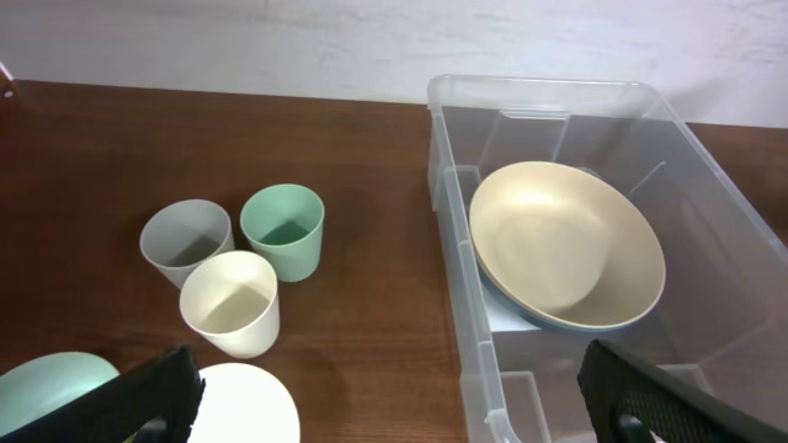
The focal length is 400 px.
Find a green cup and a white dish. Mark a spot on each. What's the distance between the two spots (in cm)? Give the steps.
Green cup: pixel (283, 213), depth ≈ 42.0 cm
White dish: pixel (568, 247), depth ≈ 46.9 cm
Gap in the image plane ≈ 32.3 cm
Depth gap = 46.9 − 42.0 = 4.9 cm
Straight-line distance = √(gap in the image plane² + depth gap²) = √(32.3² + 4.9²) = 32.7 cm
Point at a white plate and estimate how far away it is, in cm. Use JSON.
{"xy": [248, 412], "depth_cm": 33.1}
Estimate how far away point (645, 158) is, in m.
0.475
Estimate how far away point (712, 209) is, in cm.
38.8
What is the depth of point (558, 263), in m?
0.455
